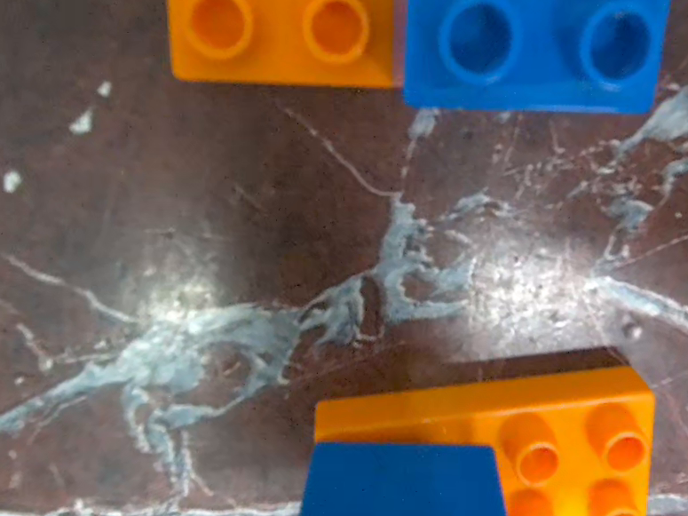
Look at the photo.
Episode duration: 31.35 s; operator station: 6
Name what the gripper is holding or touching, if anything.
Can't tell from this view
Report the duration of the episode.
The episode lasts 31.35 s.
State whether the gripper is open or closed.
It can't be told from this photo, as no pair of jaws is clearly visible.
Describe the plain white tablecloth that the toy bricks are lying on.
It's a brown, marble-patterned surface, not white cloth
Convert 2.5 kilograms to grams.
2.5 kilograms is 2,500 grams.
Tell me the distance from the camera to the orange oblong brick at (572, 456). Give it in millimeters. Answer in a sentence.
The camera sees the orange oblong brick at (572, 456) at a depth of 111 mm.
